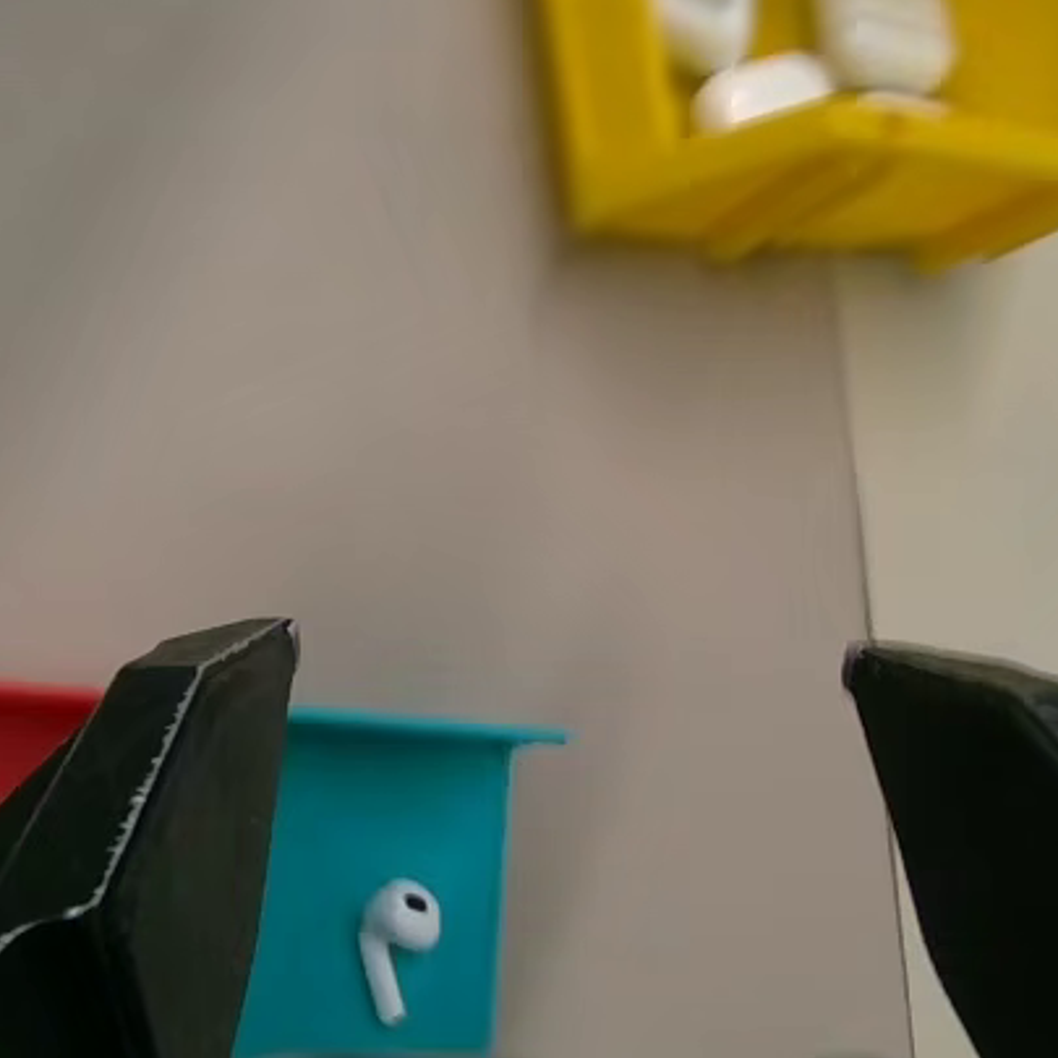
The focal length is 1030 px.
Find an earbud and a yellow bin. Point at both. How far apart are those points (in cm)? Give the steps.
Earbud: pixel (385, 946), depth ≈ 22.7 cm
Yellow bin: pixel (868, 171), depth ≈ 25.7 cm
Gap in the image plane ≈ 21.9 cm
Depth gap = 25.7 − 22.7 = 3.0 cm
Total distance = √(gap in the image plane² + depth gap²) = √(21.9² + 3.0²) = 22.1 cm
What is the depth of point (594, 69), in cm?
26.4
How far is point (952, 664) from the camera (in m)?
0.085
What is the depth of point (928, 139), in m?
0.247
